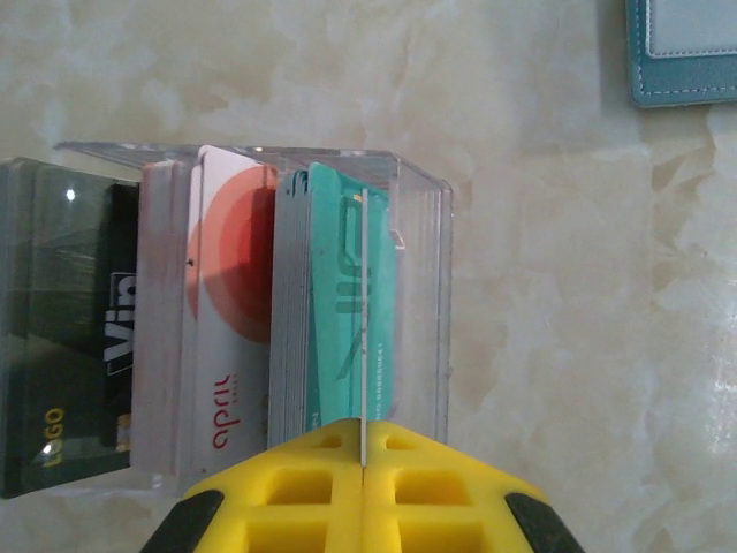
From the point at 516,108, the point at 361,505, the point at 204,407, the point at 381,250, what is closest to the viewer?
the point at 361,505

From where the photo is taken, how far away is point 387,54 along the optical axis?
0.181 meters

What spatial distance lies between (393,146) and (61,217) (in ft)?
0.381

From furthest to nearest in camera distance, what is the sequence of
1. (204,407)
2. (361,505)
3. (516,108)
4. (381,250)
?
(516,108) > (381,250) > (204,407) > (361,505)

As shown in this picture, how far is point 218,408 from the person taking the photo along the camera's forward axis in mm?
122

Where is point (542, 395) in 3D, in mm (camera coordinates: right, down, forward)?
(68, 43, 168)

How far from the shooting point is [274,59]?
18.9cm

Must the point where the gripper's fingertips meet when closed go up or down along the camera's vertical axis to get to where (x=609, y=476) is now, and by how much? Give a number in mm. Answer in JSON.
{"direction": "down", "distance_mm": 37}

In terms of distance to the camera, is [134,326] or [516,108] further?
[516,108]

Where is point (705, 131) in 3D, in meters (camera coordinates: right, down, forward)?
(0.124, -0.053, 0.161)

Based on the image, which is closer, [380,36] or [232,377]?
[232,377]

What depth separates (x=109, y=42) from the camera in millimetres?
202

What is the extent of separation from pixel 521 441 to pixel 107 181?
0.164 metres

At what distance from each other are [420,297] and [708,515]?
0.414ft

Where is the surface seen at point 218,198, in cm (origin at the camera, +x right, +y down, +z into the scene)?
(-3.8, -2.2, 12.1)

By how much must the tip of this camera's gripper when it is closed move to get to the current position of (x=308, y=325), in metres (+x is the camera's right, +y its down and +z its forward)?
(-0.015, -0.022, 0.031)

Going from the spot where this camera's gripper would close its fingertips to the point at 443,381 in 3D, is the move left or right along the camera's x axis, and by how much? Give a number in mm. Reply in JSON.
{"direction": "right", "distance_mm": 31}

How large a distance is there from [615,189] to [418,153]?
0.243 ft

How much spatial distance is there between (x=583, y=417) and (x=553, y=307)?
0.137 ft

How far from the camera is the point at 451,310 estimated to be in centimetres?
17.4

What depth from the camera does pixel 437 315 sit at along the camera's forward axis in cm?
17.3

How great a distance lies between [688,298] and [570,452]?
7.0 centimetres

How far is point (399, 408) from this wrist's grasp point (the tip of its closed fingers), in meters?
0.078

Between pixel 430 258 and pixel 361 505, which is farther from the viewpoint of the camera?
pixel 430 258

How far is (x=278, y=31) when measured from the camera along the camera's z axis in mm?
189

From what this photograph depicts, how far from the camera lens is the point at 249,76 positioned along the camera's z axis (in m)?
0.190

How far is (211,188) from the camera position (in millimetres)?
120
